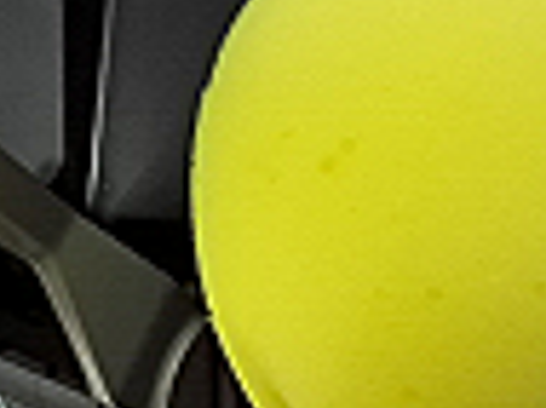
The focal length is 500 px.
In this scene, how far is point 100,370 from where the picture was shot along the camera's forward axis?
0.25m

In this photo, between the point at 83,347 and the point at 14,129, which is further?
the point at 14,129

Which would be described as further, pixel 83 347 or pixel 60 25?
pixel 60 25

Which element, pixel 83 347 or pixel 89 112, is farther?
pixel 89 112

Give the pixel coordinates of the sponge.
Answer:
(474, 198)

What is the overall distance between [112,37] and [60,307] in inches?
10.04

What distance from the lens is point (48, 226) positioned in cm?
22.6

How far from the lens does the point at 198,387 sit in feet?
0.97

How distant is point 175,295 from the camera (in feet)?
0.92

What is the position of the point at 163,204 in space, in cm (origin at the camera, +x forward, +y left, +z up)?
(40.1, 8.7, 0.0)

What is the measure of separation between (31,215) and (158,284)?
7.8cm

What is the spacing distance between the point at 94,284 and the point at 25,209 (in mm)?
51

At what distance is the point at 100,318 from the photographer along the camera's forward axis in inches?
9.84

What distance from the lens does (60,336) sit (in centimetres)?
24.4

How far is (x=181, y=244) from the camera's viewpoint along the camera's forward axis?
401mm

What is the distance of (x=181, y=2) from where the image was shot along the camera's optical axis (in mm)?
372

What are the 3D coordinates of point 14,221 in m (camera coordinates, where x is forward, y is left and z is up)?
(0.213, 0.109, -0.007)

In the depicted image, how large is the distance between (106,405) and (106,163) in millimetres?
223
